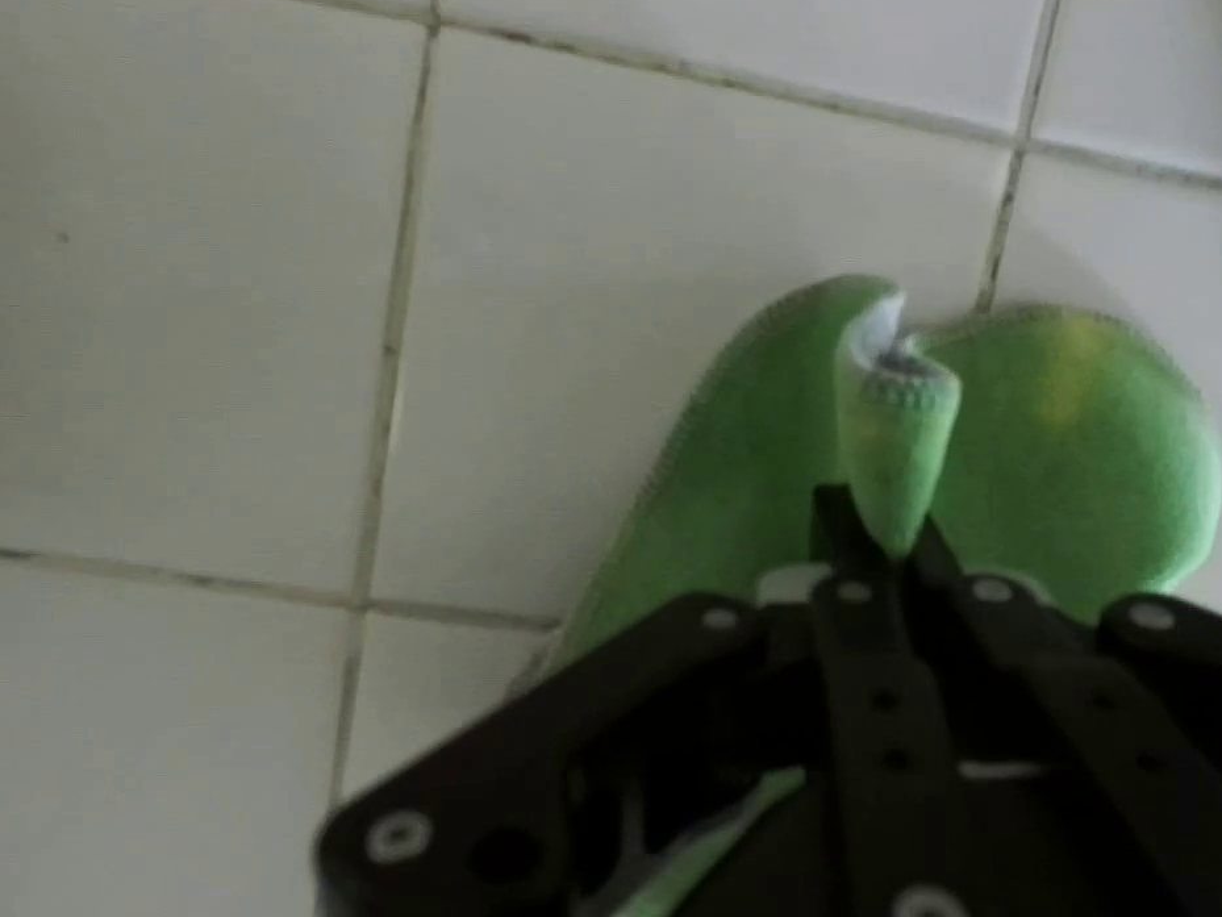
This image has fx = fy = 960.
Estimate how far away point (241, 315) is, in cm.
17.8
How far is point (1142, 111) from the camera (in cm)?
18.8
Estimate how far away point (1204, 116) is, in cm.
18.9
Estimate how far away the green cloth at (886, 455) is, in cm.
19.1
